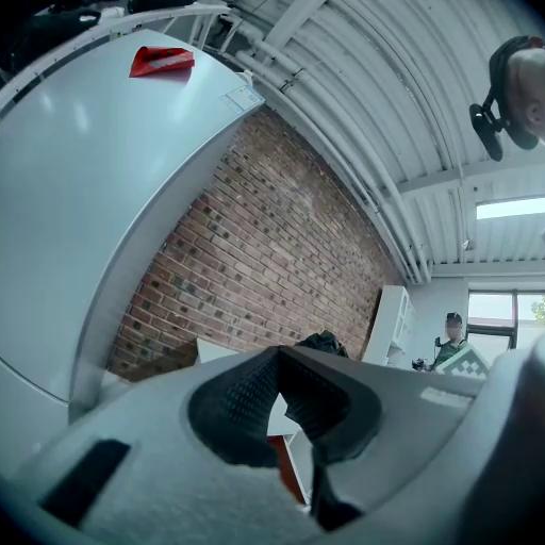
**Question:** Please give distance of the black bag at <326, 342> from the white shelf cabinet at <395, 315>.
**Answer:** 1.842 meters

